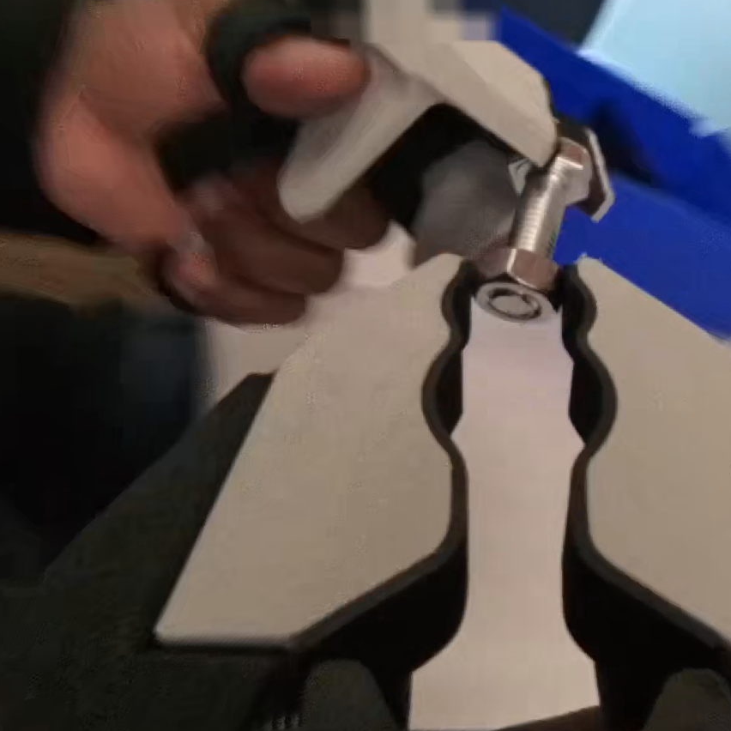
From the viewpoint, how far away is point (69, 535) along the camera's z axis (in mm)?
289

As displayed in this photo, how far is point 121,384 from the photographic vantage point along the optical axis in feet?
1.12

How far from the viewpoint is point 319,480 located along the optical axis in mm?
81

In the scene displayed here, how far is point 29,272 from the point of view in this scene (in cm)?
51.2

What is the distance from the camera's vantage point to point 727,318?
0.51 meters

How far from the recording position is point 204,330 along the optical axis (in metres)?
0.35

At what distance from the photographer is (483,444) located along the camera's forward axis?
0.36m

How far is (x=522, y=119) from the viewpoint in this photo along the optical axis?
0.414 ft
